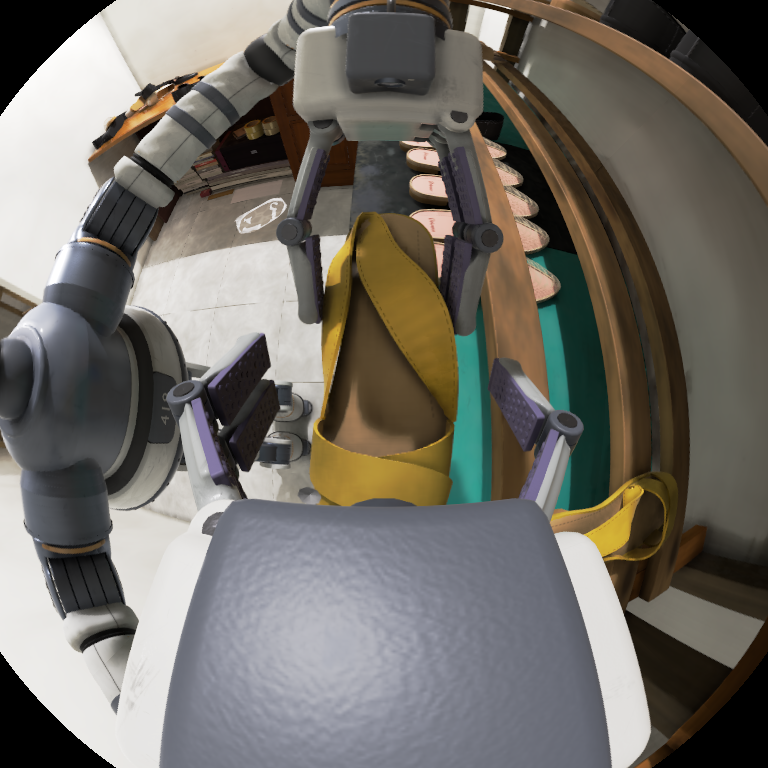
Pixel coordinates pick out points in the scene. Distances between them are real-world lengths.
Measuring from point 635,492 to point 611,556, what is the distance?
60 millimetres

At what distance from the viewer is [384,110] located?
79mm

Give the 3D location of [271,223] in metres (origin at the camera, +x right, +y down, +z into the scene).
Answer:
(-0.655, -0.934, 1.370)

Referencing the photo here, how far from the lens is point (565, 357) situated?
373 mm

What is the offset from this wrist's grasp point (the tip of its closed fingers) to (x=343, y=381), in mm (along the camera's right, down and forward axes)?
(-22, 2, 25)

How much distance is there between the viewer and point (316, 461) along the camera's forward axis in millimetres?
124

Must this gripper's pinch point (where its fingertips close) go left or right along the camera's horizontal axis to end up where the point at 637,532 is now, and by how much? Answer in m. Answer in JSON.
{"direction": "right", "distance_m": 0.248}

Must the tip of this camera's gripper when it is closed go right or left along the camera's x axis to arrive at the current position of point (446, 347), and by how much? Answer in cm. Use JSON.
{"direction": "right", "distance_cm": 3.2}

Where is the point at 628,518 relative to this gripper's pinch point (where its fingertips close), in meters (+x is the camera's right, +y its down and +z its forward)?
(0.182, 0.103, 0.003)

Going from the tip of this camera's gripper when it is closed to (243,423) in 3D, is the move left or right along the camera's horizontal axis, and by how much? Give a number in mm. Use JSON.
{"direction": "left", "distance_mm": 58}

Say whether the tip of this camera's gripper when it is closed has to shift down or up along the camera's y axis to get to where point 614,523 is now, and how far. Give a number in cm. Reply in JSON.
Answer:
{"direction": "down", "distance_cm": 10.2}

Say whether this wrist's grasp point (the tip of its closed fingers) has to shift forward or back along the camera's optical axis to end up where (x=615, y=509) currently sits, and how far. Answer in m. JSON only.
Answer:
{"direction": "forward", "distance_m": 0.036}

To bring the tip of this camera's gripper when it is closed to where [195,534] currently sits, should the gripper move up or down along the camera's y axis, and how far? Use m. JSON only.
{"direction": "down", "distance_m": 0.031}

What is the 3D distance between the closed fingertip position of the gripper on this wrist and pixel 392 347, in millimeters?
30

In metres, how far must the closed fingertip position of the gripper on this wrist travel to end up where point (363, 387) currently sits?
0.027

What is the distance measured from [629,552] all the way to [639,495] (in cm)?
8.9

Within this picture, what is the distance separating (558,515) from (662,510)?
0.168m

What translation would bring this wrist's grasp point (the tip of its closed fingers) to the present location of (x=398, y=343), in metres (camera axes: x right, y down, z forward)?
(0.008, -0.017, 0.010)

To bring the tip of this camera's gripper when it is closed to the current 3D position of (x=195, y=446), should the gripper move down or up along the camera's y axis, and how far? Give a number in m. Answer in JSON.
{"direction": "down", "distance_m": 0.019}

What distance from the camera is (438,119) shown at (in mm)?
81
